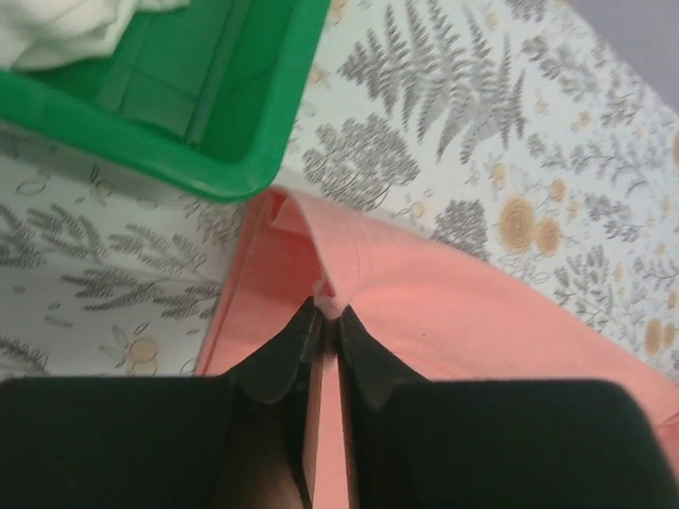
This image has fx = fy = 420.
- How much distance separates the camera from the surface at (523, 310)?
- 304 mm
- Does the camera see the surface at (158, 247) at a greater distance than the surface at (471, 320)? (yes/no)
- no
- Please determine how far apart the surface at (158, 247) and the surface at (387, 300) are.
- 125 mm
- Depth reading at the surface at (195, 19)?
- 174 mm
